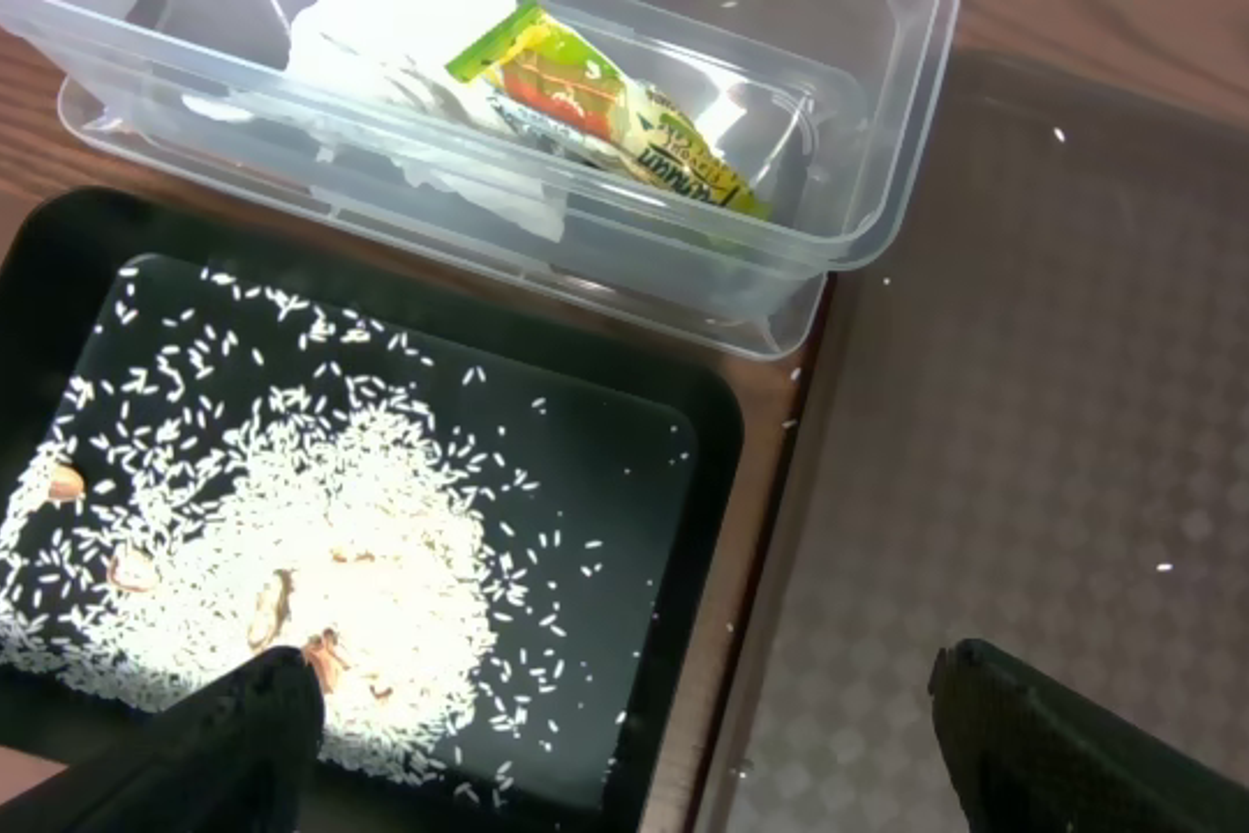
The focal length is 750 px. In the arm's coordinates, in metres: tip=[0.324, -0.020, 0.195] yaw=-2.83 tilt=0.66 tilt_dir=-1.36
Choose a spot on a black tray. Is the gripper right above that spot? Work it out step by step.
Black tray: at (644, 408)
Where the gripper would land: (575, 608)
Gap right in the image ≈ 0.027 m
Gap up in the image ≈ 0.080 m
Image right, in the arm's axes = (cos(yaw), sin(yaw)) = (cos(-2.83), sin(-2.83)) = (-0.952, -0.307)
Image up, in the arm's axes = (-sin(yaw), cos(yaw)) = (0.307, -0.952)
Move = gap right × image right + gap up × image up = 0.027 × (-0.952, -0.307) + 0.080 × (0.307, -0.952) = (-0.001, -0.084) m
New position = tip + move = (0.324, -0.020) + (-0.001, -0.084) = (0.323, -0.104) m
Length of the move = √((-0.001)² + (-0.084)²) = 0.084 m
Lined up (within 0.02 m)? 0.084 ≥ 0.02, so no
